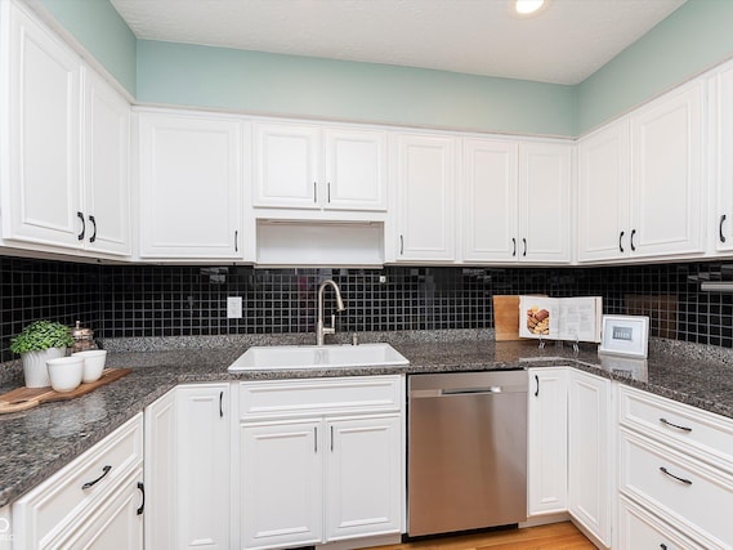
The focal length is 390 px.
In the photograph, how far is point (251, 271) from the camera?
7.83 ft

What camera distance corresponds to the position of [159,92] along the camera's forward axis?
2.02m

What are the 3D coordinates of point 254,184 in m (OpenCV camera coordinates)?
(-0.60, -0.48, 2.11)

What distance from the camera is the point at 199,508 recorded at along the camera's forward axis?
1739 mm

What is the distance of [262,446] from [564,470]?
1.55 meters

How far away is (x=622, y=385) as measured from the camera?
1723mm

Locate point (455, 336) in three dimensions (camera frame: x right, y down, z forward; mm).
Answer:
(595, 414, 2597)

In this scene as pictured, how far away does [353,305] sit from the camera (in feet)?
8.14

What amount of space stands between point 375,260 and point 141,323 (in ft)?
4.68

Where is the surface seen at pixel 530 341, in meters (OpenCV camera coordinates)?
(1.08, 0.44, 2.55)

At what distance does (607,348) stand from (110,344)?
2789 millimetres

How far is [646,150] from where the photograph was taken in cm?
193

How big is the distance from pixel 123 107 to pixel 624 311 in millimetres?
3063

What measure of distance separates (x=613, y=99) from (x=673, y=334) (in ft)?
4.40

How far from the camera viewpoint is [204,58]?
2071mm

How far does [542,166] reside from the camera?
7.94 ft

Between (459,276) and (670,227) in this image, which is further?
(459,276)

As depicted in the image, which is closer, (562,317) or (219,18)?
(219,18)

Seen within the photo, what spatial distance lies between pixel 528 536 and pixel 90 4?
10.3ft

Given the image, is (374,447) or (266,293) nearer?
(374,447)

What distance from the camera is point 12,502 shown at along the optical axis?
805 mm

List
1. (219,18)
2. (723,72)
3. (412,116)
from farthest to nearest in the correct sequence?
(412,116)
(219,18)
(723,72)

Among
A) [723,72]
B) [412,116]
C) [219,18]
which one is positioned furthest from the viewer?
[412,116]
